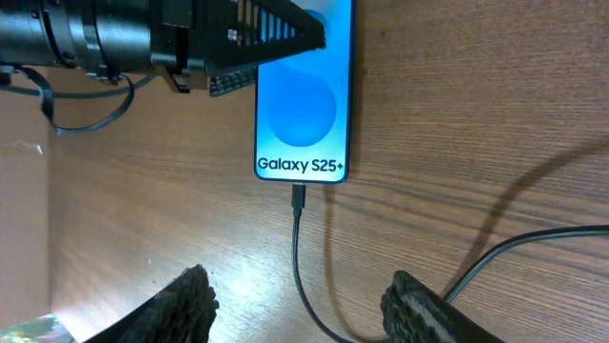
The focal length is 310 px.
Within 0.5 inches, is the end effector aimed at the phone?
No.
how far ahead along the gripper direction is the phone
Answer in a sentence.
Along where the gripper points, the separation between its tips and the phone is 6.9 inches.
